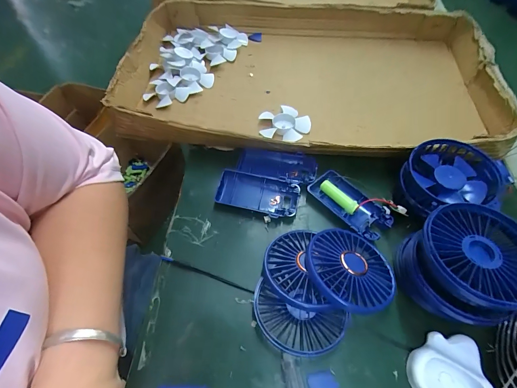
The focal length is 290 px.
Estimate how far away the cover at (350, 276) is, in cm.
27.8
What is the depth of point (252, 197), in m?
0.333
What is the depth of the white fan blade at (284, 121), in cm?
40.8
